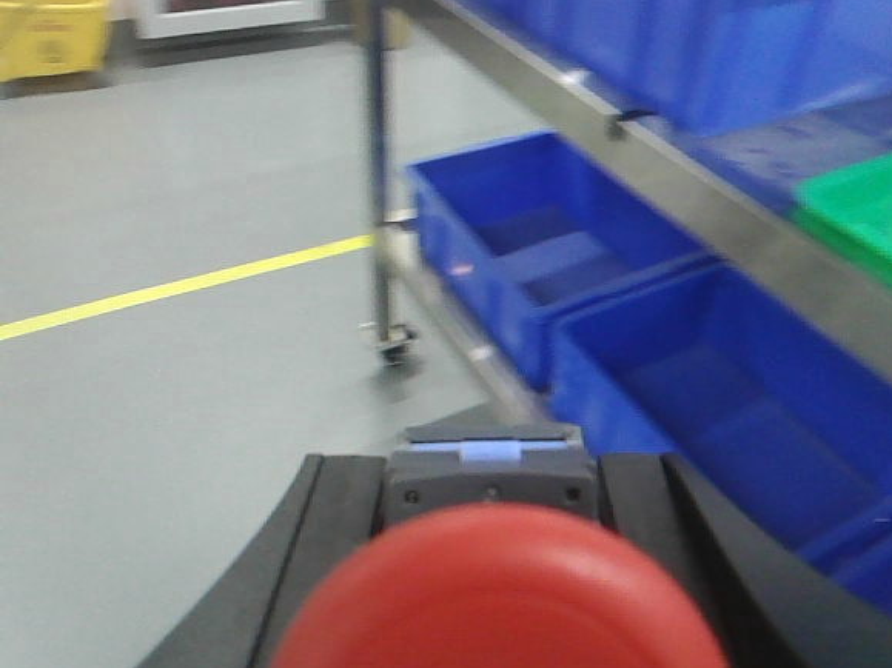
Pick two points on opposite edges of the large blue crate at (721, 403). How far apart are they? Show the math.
Real size: about 43.5 cm
Opposite edges: (594, 308), (891, 529)
Size in pixels = sqrt((891 - 594)^2 + (529 - 308)^2) = 370 px
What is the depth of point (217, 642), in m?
0.08
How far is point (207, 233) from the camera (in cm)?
213.3
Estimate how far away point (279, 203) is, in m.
2.28
